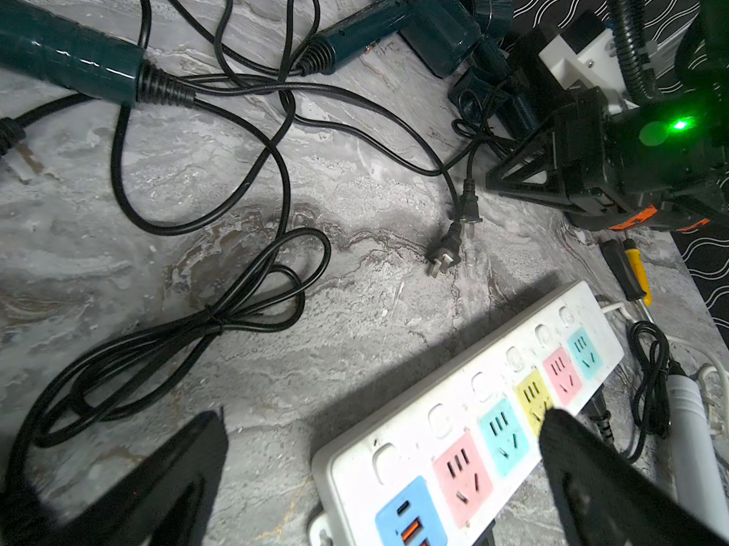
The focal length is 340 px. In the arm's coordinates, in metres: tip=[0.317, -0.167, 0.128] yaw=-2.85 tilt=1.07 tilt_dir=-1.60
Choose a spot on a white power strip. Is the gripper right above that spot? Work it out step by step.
White power strip: at (420, 474)
Going straight down, the gripper lands at: (279, 436)
Offset right in the image ≈ 0.071 m
Offset up in the image ≈ -0.017 m
Image right, in the arm's axes = (cos(yaw), sin(yaw)) = (cos(-2.85), sin(-2.85)) = (-0.958, -0.287)
Image up, in the arm's axes = (-sin(yaw), cos(yaw)) = (0.287, -0.958)
Move = offset right × image right + offset up × image up = 0.071 × (-0.958, -0.287) + (-0.017) × (0.287, -0.958) = (-0.073, -0.004) m
Target = tip + move = (0.317, -0.167) + (-0.073, -0.004) = (0.244, -0.171) m
Distance to move = √((-0.073)² + (-0.004)²) = 0.073 m
Lined up (within 0.02 m)? 0.073 ≥ 0.02, so no
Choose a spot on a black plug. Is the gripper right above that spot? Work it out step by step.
Black plug: at (470, 218)
Going straight down, the gripper lands at: (279, 436)
Offset right in the image ≈ 0.142 m
Offset up in the image ≈ 0.165 m
Image right, in the arm's axes = (cos(yaw), sin(yaw)) = (cos(-2.85), sin(-2.85)) = (-0.958, -0.287)
Image up, in the arm's axes = (-sin(yaw), cos(yaw)) = (0.287, -0.958)
Move = offset right × image right + offset up × image up = 0.142 × (-0.958, -0.287) + 0.165 × (0.287, -0.958) = (-0.089, -0.199) m
Target = tip + move = (0.317, -0.167) + (-0.089, -0.199) = (0.228, -0.366) m
Distance to move = √((-0.089)² + (-0.199)²) = 0.218 m
Lined up (within 0.02 m)? 0.218 ≥ 0.02, so no
